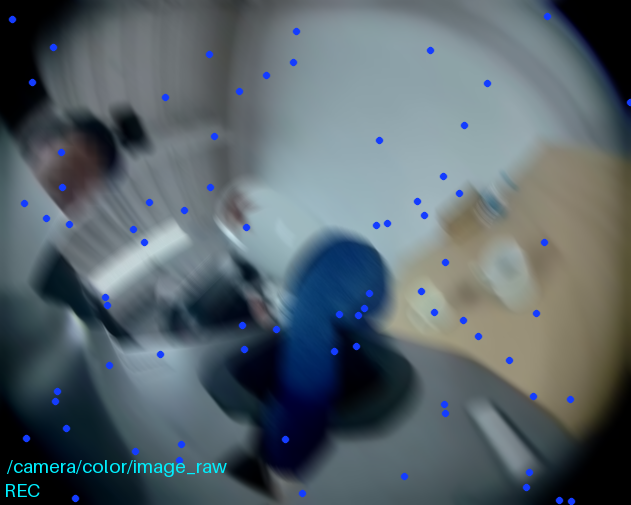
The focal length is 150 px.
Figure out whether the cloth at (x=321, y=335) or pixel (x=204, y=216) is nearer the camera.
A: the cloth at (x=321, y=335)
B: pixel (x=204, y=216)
A
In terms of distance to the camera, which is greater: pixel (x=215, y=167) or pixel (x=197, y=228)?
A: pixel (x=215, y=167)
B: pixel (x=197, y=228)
B
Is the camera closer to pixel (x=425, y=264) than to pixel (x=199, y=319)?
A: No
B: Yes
A
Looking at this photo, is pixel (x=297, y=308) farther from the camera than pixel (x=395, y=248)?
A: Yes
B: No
B
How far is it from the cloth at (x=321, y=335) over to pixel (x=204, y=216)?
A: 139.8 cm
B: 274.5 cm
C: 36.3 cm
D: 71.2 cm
B
